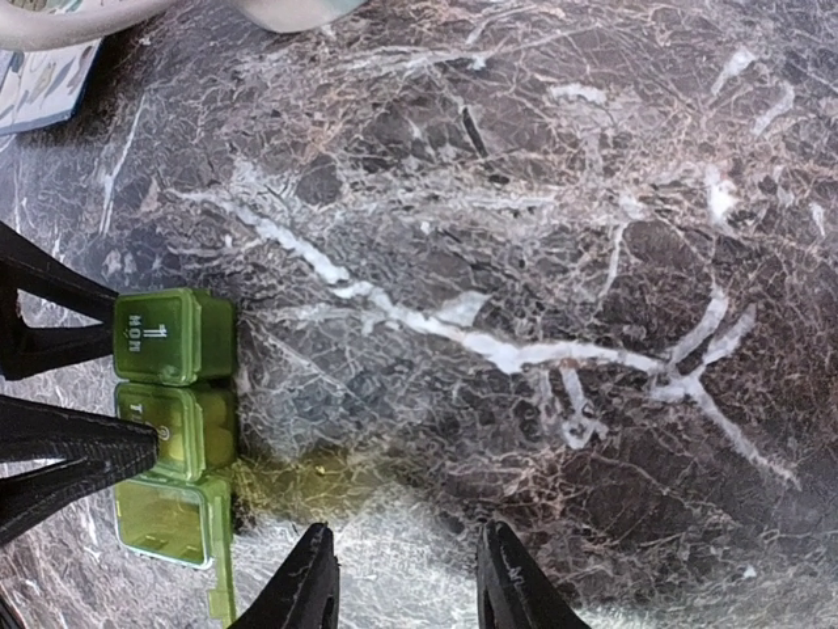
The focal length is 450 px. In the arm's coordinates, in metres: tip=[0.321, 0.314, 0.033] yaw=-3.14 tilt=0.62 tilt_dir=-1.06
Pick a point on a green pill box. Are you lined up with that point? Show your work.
Green pill box: pixel (173, 334)
Where the gripper would land, going straight down: (434, 514)
Offset right in the image ≈ -0.071 m
Offset up in the image ≈ 0.049 m
Image right, in the arm's axes = (cos(yaw), sin(yaw)) = (cos(-3.14), sin(-3.14)) = (-1.000, -0.002)
Image up, in the arm's axes = (-sin(yaw), cos(yaw)) = (0.002, -1.000)
Move = offset right × image right + offset up × image up = -0.071 × (-1.000, -0.002) + 0.049 × (0.002, -1.000) = (0.071, -0.049) m
Target = tip + move = (0.321, 0.314) + (0.071, -0.049) = (0.392, 0.265) m
Length of the move = √(0.071² + (-0.049)²) = 0.086 m
Lined up (within 0.02 m)? 0.086 ≥ 0.02, so no
